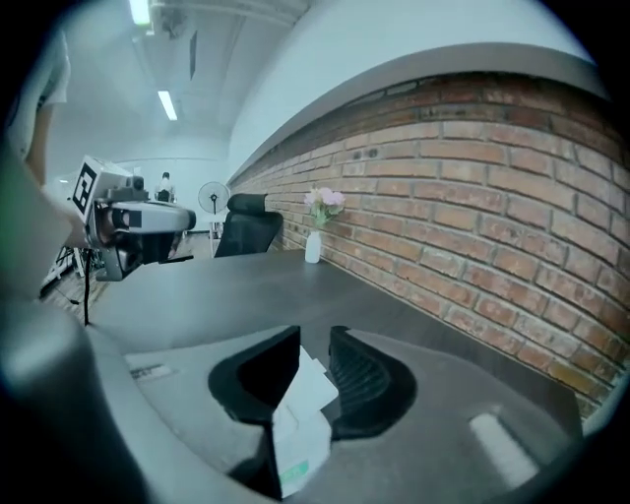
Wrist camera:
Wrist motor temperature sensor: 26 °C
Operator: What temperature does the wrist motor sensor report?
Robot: 26 °C
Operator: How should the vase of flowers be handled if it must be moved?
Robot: Gently, keeping it upright
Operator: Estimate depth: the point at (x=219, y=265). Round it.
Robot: It's 51 cm away.
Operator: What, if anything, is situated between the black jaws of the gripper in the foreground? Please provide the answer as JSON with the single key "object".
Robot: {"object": "white item with a green mark"}
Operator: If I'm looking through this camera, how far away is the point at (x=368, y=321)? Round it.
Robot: About 32 cm.
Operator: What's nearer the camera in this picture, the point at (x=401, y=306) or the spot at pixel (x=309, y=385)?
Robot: That would be the spot at pixel (x=309, y=385).
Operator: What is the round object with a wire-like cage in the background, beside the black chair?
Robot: It is an electric fan.
